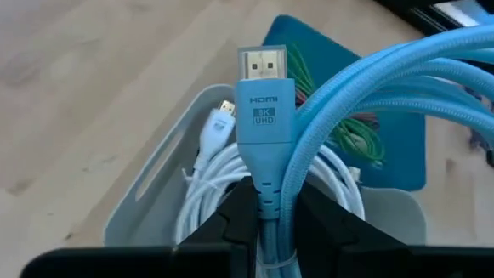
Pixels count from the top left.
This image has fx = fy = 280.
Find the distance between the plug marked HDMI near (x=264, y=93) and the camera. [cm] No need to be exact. 9 centimeters
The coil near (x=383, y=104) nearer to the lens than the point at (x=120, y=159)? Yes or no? yes
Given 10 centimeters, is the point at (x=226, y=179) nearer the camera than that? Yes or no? no
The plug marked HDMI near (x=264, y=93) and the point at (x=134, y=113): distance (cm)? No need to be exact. 20 centimeters
